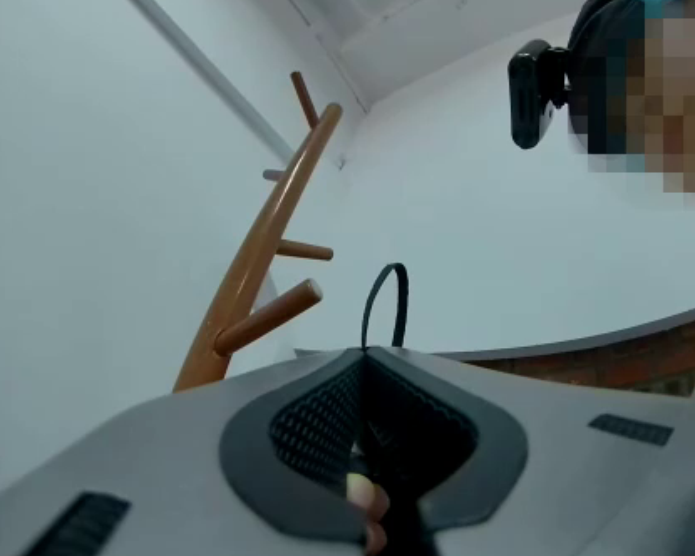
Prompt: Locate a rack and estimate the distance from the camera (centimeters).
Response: column 257, row 258, 22 cm

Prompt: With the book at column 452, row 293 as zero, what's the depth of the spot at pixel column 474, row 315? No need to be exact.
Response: I can't answer that: there isn't a book in the photo.

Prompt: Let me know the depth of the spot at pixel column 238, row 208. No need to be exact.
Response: 81 cm

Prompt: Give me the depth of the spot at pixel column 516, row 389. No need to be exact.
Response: 7 cm

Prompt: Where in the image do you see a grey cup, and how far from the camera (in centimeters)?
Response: I can't spot any grey cup.

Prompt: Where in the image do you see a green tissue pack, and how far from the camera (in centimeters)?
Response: This photo doesn't show any green tissue pack.

